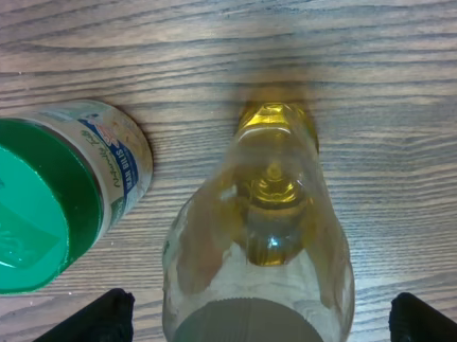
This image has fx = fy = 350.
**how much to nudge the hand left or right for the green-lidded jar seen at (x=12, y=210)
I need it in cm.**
9.3 centimetres to the left or so.

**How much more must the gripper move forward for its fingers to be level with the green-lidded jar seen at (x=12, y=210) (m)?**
0.036 metres along the approach axis.

